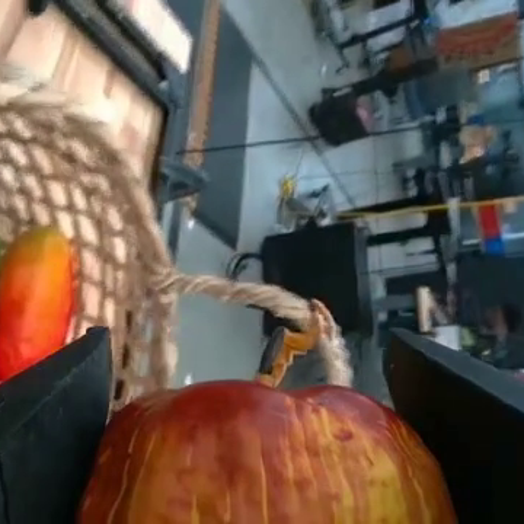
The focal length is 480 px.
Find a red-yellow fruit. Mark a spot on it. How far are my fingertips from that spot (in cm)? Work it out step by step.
Where the fingertips would meet: at (257, 345), depth ~ 10.9 cm
Red-yellow fruit: at (256, 451), depth ~ 7.0 cm
Forward = object depth - fingertip depth = 7.0 - 10.9 = -3.9 cm
Right of the fingertips ~ -0.4 cm
Down from the fingertips ~ 0.9 cm
Straight-line distance = sqrt(forward**2 + right**2 + down**2) = sqrt((-3.9)**2 + (-0.4)**2 + 0.9**2) = 4.0 cm
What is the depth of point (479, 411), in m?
0.074
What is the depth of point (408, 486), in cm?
7.2
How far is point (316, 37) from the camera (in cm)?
402.5
